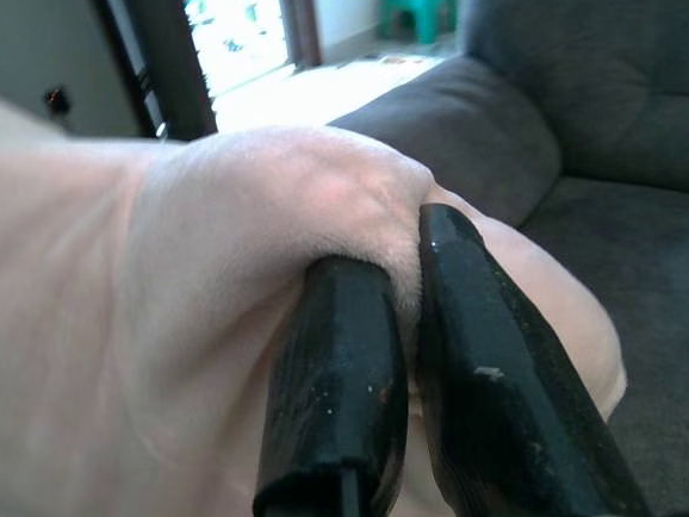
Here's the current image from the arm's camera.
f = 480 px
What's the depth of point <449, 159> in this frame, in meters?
0.572 meters
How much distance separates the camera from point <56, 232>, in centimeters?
12.3 centimeters
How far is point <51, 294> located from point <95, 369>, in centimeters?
2.4 centimeters
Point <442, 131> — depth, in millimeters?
604 millimeters
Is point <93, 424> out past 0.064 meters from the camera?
yes
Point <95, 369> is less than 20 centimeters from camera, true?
yes
